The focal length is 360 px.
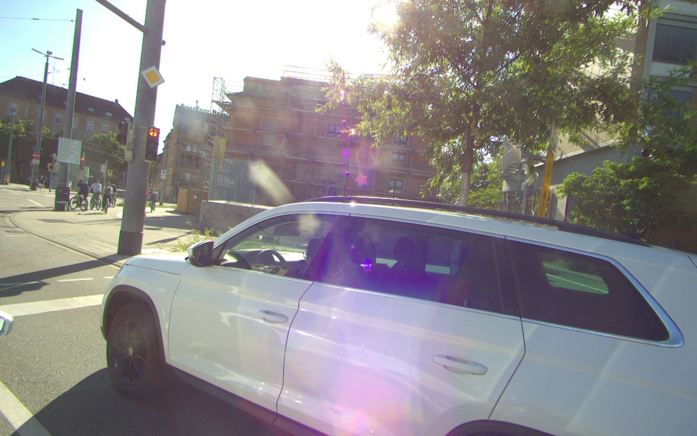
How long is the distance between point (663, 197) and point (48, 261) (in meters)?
22.8

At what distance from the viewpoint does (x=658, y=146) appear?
347cm

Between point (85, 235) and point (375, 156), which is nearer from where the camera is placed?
point (85, 235)

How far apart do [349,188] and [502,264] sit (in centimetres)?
2997

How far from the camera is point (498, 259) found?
1671mm

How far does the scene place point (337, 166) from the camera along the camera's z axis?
32.2 m

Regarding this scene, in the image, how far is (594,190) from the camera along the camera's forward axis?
2028cm

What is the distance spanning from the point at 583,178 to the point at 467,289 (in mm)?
21786

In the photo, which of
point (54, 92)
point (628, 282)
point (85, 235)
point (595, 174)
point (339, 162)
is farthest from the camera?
point (54, 92)

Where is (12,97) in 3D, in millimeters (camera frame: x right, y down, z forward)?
(-62352, -23095, 66180)

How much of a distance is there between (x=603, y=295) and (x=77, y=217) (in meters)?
20.5

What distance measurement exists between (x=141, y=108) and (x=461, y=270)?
9517 mm

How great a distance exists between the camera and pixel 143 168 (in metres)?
8.93

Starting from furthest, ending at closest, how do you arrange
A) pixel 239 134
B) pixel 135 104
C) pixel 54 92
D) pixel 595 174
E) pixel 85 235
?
pixel 54 92 → pixel 239 134 → pixel 595 174 → pixel 85 235 → pixel 135 104

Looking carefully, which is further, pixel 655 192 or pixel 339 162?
pixel 339 162

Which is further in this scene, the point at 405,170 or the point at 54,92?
the point at 54,92

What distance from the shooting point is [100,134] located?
76.3m

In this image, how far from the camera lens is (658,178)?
55.8 feet

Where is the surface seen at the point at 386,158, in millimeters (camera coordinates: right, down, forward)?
(3407, -6191, 33145)

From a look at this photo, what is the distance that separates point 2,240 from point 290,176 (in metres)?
24.9

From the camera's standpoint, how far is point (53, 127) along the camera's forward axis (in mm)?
71057

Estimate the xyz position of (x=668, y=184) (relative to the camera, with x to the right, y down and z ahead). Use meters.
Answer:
(14.95, -1.96, 16.79)

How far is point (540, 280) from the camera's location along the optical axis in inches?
63.6
